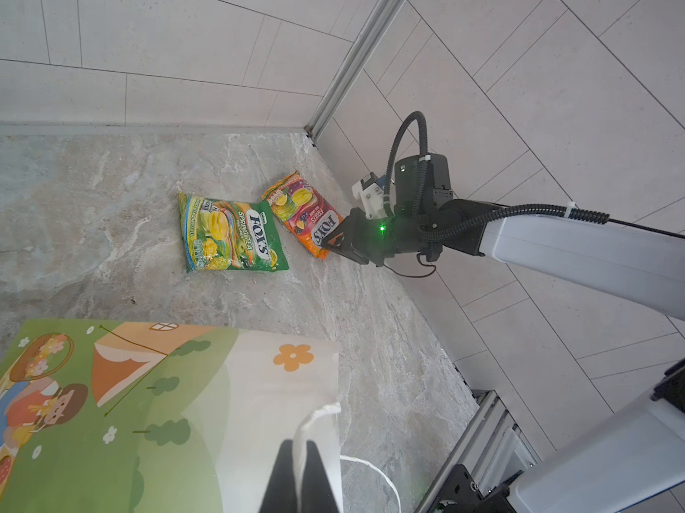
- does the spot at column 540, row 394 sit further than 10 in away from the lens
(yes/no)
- yes
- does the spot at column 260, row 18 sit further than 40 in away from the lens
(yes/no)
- no
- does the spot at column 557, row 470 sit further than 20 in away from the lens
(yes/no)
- no
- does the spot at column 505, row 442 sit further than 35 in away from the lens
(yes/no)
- no
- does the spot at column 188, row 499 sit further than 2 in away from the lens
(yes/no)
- yes
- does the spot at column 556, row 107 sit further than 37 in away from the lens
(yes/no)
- no
